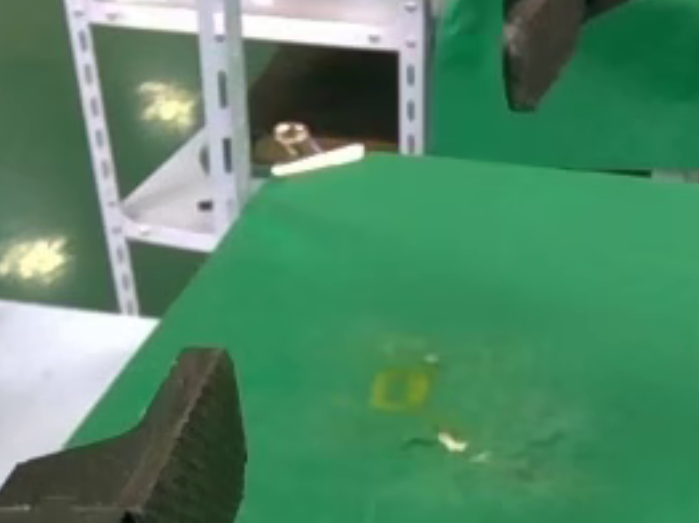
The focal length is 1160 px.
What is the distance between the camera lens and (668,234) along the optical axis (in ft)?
2.588

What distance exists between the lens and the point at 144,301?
7.175 ft

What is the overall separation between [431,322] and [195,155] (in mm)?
1252

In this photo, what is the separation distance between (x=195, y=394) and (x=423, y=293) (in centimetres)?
59.8

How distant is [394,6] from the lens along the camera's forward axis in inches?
59.13

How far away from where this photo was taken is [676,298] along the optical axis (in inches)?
28.53

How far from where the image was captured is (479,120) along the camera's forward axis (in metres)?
1.392

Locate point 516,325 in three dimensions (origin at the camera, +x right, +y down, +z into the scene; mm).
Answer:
(104, 39, 704)

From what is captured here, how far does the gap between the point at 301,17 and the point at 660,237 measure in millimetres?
782

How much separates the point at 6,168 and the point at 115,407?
7.188 ft

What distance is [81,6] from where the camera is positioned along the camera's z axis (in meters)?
1.569

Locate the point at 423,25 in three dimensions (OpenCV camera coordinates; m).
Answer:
(0.095, -0.285, 1.412)

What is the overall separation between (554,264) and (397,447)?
209mm

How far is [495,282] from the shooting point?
74.7 cm

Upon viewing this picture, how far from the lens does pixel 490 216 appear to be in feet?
2.689

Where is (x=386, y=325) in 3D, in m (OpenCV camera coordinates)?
(0.025, 0.039, 0.709)

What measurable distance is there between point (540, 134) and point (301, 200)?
1.992ft

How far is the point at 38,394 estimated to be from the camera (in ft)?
2.804
